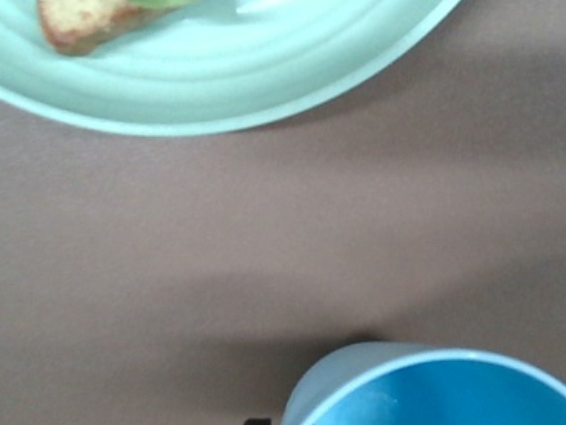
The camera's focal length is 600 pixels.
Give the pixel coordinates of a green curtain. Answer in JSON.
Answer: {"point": null}
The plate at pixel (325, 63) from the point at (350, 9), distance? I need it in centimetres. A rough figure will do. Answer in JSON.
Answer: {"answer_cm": 2}
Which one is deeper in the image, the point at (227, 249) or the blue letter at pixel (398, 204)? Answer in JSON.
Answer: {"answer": null}
